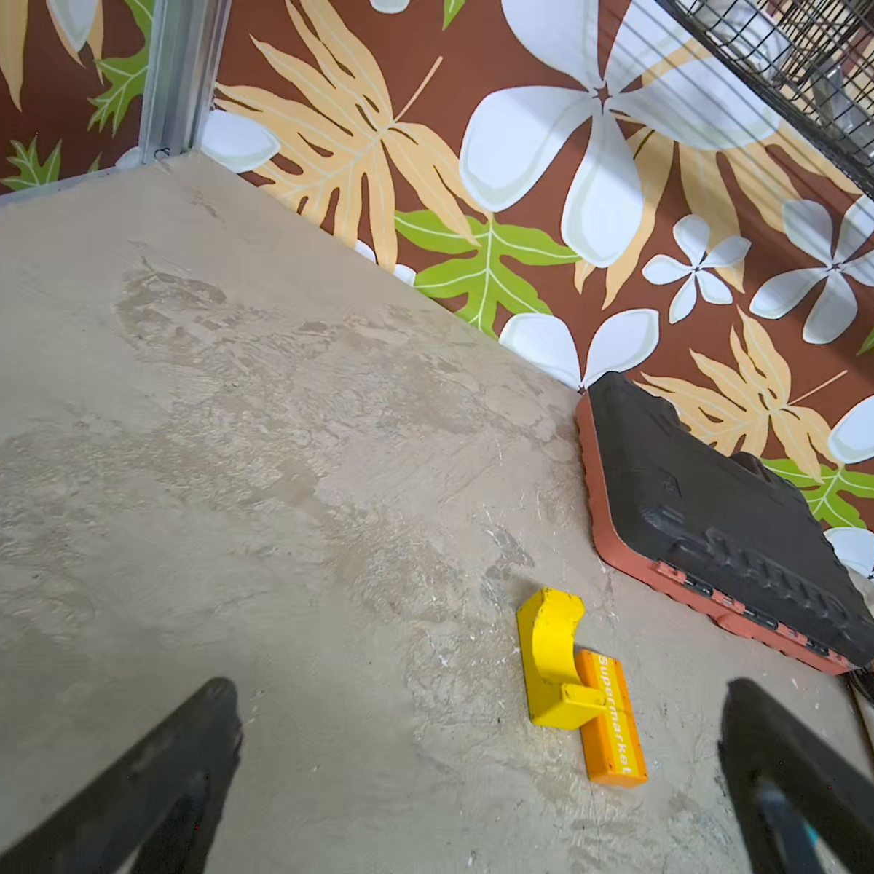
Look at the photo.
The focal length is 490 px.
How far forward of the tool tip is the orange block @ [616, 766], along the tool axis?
8.3 centimetres
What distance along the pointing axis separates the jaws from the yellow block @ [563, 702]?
9.4 centimetres
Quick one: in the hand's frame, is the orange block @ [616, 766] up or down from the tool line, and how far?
Down by 15.6 centimetres
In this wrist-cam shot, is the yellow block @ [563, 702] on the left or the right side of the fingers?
Right
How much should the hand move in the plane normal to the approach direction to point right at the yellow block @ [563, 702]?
Right by 4.2 centimetres, down by 12.5 centimetres
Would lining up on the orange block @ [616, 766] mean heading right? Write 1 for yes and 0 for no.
1
